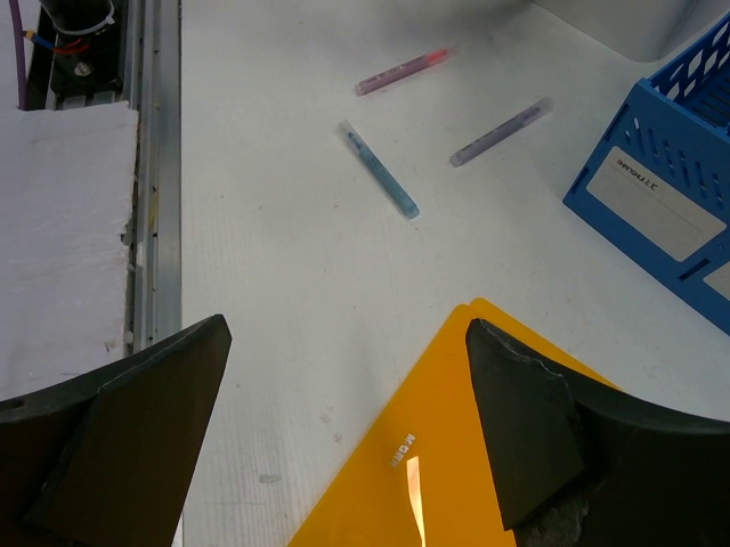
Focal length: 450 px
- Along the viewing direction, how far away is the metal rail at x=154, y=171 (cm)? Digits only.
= 43
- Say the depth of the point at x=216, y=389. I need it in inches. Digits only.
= 6
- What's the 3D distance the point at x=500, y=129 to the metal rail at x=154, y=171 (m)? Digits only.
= 0.33
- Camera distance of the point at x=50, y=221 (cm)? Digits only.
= 39
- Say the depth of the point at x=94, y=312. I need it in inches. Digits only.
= 14
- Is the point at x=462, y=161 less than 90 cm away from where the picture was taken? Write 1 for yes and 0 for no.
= 1
